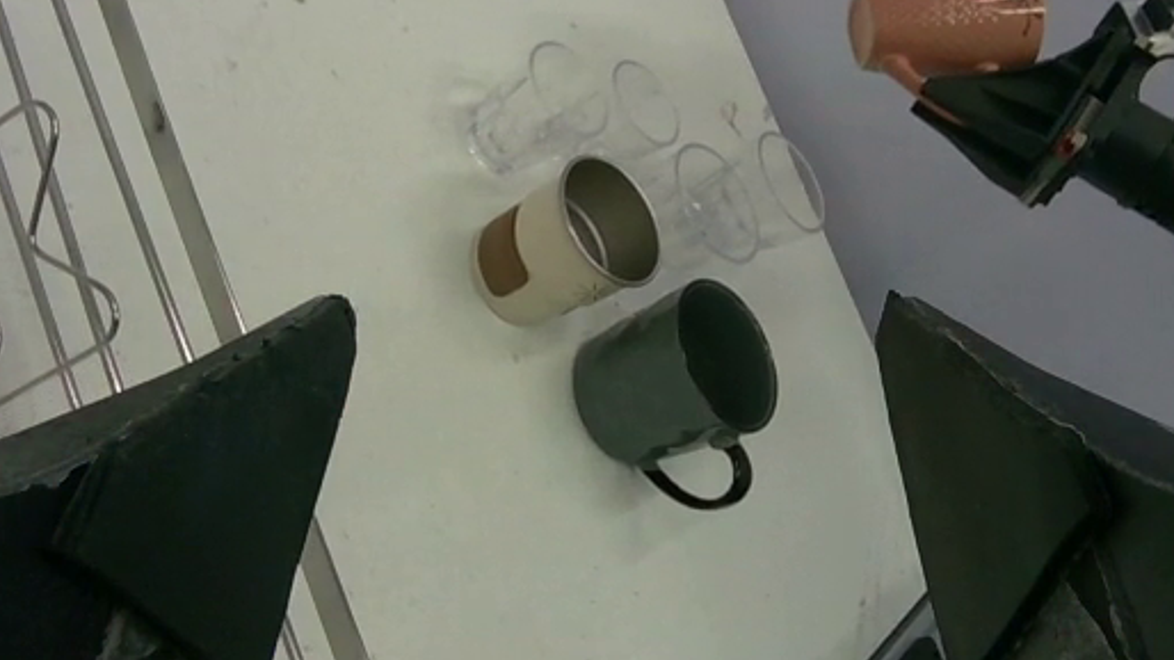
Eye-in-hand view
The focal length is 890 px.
Tell me the distance between the camera and the beige-brown cup located at (592,211). Report lengths in millimeters. -> 521 mm
What's the range from the camera to the mug handle located at (658,478), in millimeters? -> 512 mm
The beige-brown cup located at (592,211): how wide, in millimeters? -> 66 mm
The rack located at (26,371) is how far from the camera, in millimeters? -> 315 mm
What is the longest dimension of the beige-brown cup located at (592,211), in millimeters? -> 106 mm
How far apart, point to point, are the rack located at (26,371) and the mug handle located at (658,478), in millimeters? -> 316 mm
